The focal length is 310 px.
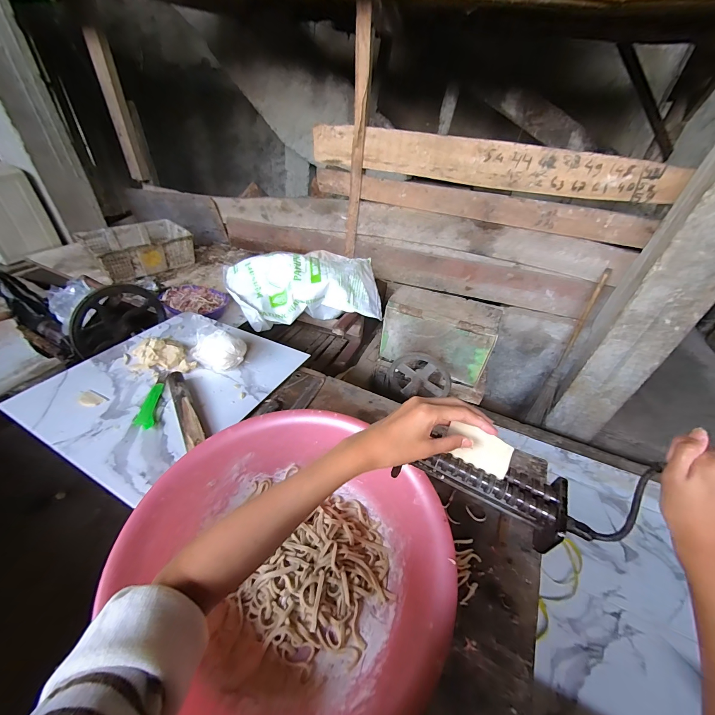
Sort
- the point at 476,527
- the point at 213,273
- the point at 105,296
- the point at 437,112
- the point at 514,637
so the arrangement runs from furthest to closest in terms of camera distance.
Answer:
1. the point at 437,112
2. the point at 213,273
3. the point at 105,296
4. the point at 476,527
5. the point at 514,637

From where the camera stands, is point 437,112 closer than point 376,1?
No

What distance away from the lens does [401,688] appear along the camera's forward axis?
312 millimetres

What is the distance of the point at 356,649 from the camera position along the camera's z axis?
0.40 m

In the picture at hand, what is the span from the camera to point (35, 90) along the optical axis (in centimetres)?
152.3

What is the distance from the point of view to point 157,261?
1.65 metres

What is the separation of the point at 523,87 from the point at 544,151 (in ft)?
4.36

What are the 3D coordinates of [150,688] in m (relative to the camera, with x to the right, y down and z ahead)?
(-0.134, 0.214, 0.201)

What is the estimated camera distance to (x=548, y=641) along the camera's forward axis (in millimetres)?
1028

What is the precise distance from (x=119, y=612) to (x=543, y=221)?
5.670 ft

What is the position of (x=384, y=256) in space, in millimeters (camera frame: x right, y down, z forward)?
(150, -568, 1753)

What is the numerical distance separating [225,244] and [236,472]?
1891 millimetres

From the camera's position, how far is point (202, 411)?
68.2cm

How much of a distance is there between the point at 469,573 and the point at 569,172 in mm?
1525

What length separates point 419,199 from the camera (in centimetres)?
152.6

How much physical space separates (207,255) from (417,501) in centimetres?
191.3

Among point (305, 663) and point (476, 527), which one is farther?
point (476, 527)

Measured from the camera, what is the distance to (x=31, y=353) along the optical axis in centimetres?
112.8

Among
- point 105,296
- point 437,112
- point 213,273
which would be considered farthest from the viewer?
point 437,112

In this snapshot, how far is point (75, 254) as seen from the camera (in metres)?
1.68

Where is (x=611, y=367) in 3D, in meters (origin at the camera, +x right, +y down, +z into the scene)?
(1.151, 0.046, 1.410)

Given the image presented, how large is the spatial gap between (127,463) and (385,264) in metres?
1.52

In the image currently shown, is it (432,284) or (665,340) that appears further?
(432,284)
